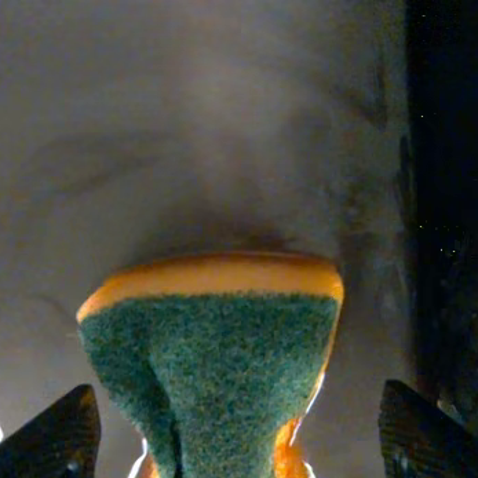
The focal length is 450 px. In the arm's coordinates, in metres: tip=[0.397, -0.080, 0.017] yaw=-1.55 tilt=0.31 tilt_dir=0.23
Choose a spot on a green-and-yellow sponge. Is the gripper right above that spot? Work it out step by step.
Green-and-yellow sponge: at (212, 360)
Spot straight below the gripper: (239, 400)
Offset right in the image ≈ -0.006 m
Offset up in the image ≈ 0.009 m
Image right, in the arm's axes = (cos(yaw), sin(yaw)) = (cos(-1.55), sin(-1.55)) = (0.021, -1.000)
Image up, in the arm's axes = (-sin(yaw), cos(yaw)) = (1.000, 0.021)
Move = offset right * image right + offset up * image up = -0.006 * (0.021, -1.000) + 0.009 * (1.000, 0.021) = (0.009, 0.006) m
Goal = tip + move = (0.397, -0.080) + (0.009, 0.006) = (0.406, -0.074) m
Length of the move = sqrt(0.009^2 + 0.006^2) = 0.011 m
Lined up (within 0.02 m)? 0.011 < 0.02, so yes
